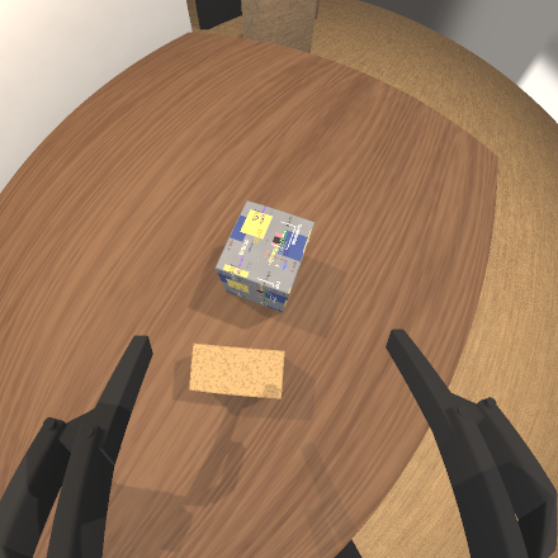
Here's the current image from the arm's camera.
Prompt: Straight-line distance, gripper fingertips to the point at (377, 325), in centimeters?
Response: 19.5 cm

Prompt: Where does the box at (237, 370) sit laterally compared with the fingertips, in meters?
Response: 0.019 m to the left

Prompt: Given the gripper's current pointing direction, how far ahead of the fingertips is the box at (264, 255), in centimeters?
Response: 11.3 cm

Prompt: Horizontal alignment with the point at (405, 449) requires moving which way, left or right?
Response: Right

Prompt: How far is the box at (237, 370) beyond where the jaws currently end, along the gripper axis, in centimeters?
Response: 6.2 cm

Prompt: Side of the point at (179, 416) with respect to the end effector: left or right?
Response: Left

